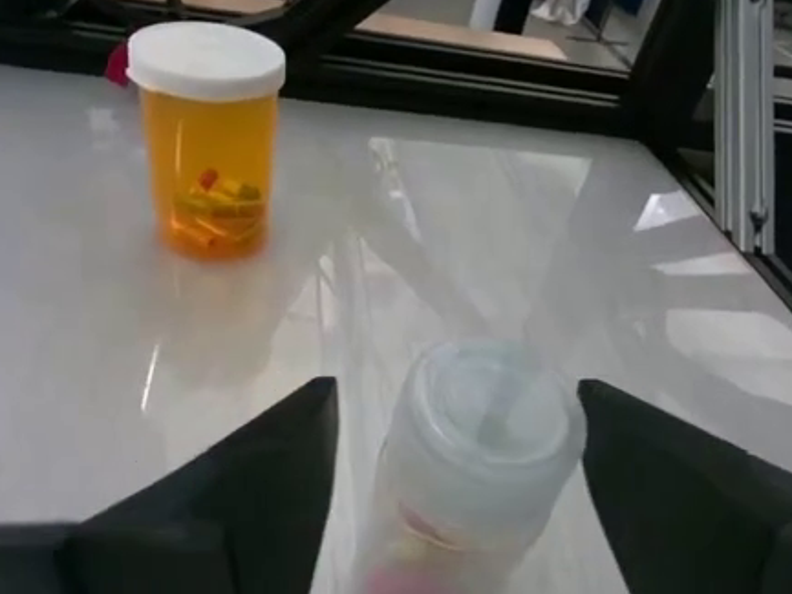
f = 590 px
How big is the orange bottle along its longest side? 3.0 in
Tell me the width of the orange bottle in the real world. 1.5 in
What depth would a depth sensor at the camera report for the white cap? 4.5 in
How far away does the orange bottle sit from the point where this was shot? 7.1 in
